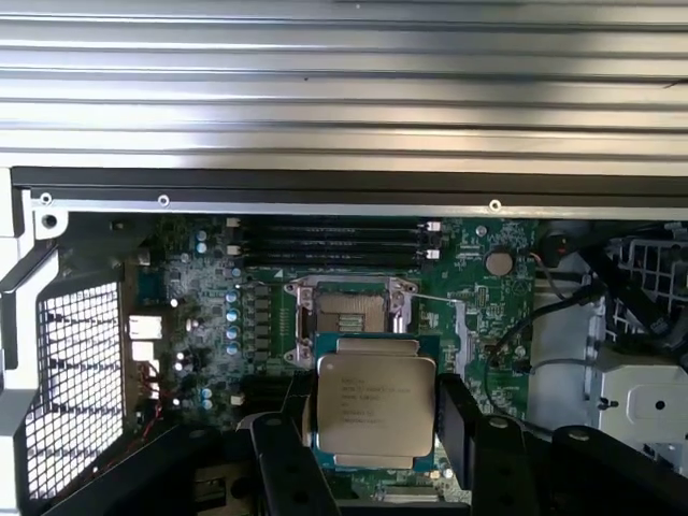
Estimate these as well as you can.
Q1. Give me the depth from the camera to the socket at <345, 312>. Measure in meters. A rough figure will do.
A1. 0.33 m

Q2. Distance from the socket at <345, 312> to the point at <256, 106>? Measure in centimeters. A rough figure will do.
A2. 18 cm

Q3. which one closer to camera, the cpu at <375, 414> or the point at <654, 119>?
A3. the cpu at <375, 414>

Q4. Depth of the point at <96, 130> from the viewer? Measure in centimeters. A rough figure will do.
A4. 34 cm

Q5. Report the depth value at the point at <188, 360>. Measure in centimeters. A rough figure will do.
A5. 33 cm

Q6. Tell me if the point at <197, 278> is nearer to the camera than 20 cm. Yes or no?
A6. no

